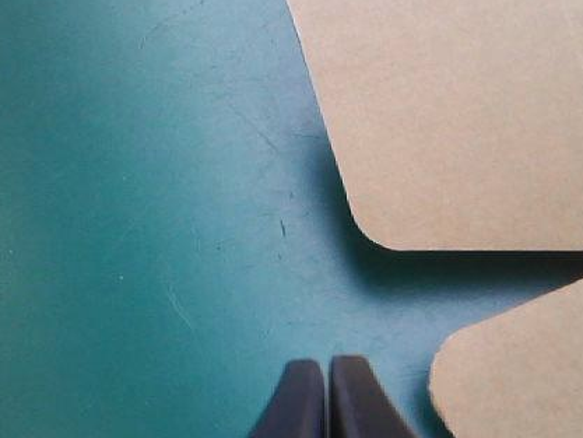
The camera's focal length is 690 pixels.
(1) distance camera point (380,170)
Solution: It's roughly 0.251 metres from the lens.
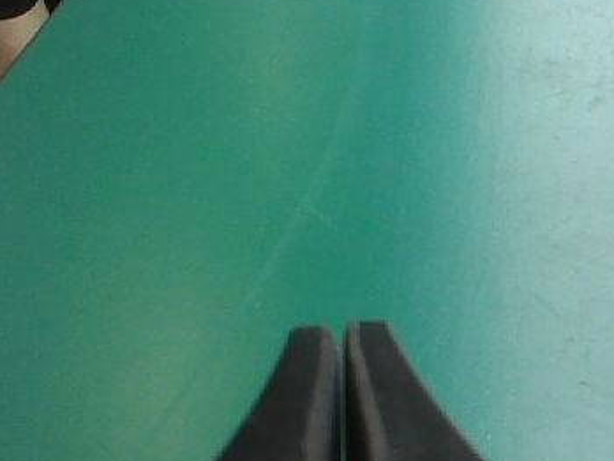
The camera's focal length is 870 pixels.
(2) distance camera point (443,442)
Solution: It's roughly 0.087 metres from the lens.
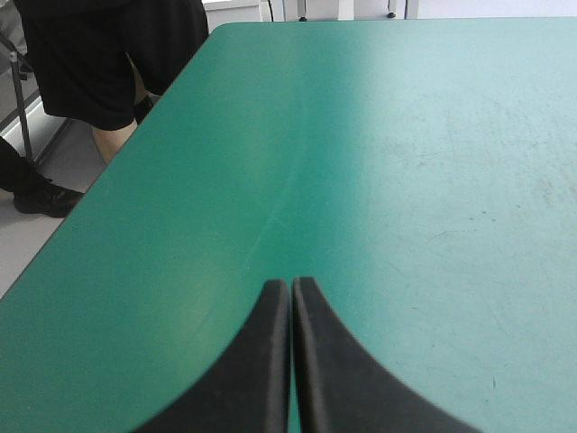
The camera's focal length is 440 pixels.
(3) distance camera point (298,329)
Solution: It's roughly 0.092 metres from the lens.
